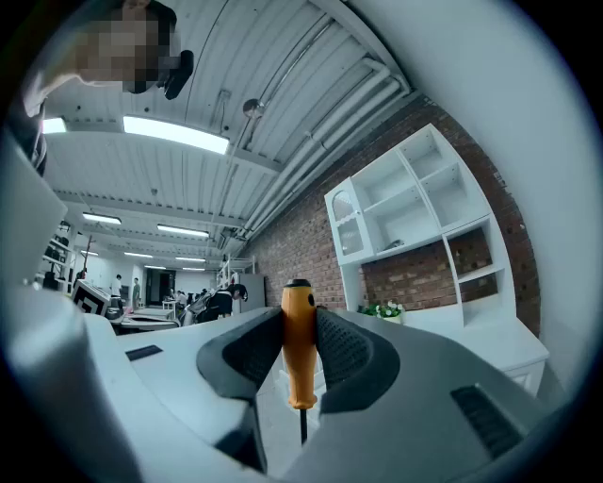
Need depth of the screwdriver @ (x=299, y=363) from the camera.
0.09 m
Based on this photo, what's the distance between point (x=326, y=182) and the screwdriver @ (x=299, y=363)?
1.86 m
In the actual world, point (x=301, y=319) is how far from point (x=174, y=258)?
5.65 m
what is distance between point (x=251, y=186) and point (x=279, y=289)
1.85 m
